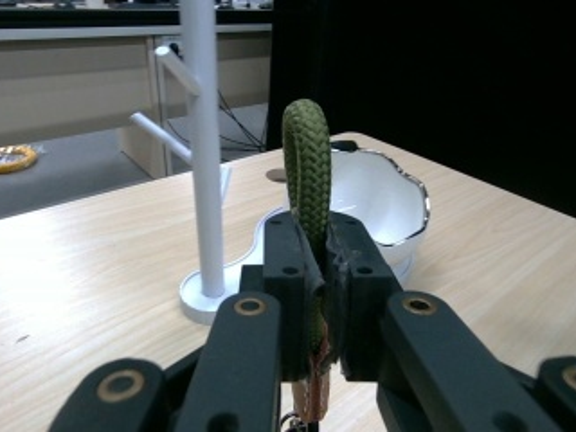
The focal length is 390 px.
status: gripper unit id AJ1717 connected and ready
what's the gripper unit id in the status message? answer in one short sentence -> the gripper unit id is AJ1717.
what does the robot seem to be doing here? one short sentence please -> it seems to be moving a green braided loop it's gripping, maybe to hang it on the white stand.
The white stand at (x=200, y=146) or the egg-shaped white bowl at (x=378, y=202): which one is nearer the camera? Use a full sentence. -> Of the two, the white stand at (x=200, y=146) and the egg-shaped white bowl at (x=378, y=202), the one nearest the camera is the white stand.
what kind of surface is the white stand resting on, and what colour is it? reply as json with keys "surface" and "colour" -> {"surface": "wood-grain tabletop", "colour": "light tan"}
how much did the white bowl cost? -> can't tell from the photo
